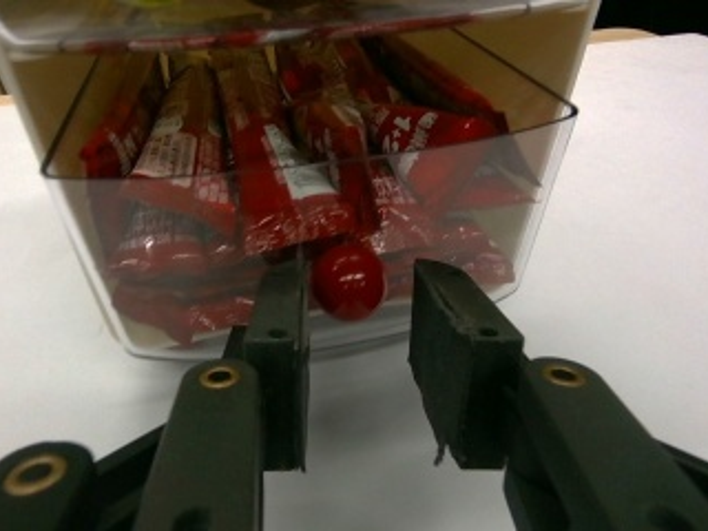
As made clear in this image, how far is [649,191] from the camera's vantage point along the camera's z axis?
243 millimetres

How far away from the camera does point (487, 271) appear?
0.470 feet

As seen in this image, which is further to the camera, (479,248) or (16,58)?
(479,248)

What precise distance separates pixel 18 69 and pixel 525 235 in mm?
131

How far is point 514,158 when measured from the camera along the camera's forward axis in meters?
0.125

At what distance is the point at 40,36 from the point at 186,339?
0.247ft

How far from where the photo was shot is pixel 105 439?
13.7cm

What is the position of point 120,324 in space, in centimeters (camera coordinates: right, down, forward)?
(-6.4, 1.6, 12.8)

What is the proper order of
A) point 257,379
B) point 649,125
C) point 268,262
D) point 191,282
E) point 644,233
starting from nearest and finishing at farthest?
point 257,379 → point 268,262 → point 191,282 → point 644,233 → point 649,125

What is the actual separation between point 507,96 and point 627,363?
98 mm

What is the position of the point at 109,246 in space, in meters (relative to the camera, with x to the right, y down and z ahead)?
(-0.059, -0.005, 0.113)

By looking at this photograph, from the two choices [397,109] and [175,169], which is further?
[397,109]

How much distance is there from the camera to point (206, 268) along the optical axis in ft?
0.390

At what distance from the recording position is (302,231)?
0.094 meters

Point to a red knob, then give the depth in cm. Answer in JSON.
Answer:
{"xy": [348, 277], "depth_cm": 9.0}

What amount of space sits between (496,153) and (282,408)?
8.5 cm

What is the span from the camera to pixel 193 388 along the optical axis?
65 millimetres

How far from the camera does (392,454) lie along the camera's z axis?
13.7cm
